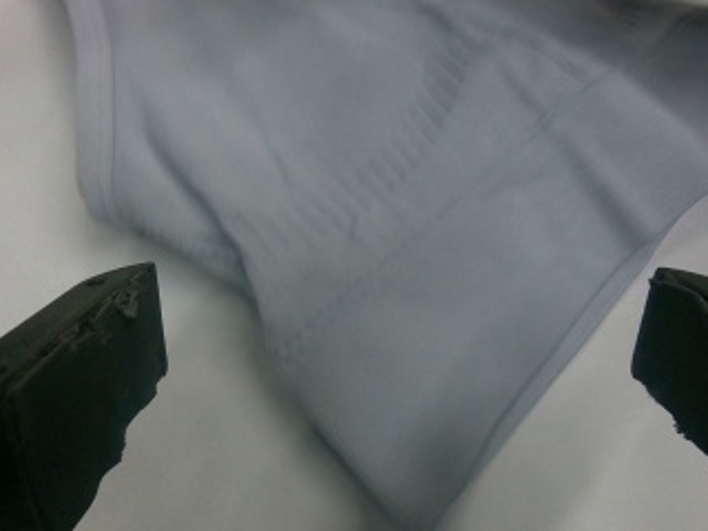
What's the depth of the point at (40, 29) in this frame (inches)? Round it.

Roughly 9 inches.

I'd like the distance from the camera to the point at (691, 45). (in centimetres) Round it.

Roughly 24 centimetres.

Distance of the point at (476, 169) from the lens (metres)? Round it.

Roughly 0.19 metres.

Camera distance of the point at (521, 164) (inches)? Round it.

Roughly 8 inches.

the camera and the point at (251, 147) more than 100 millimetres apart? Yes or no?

Yes.

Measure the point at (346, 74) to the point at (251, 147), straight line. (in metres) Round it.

Roughly 0.06 metres.

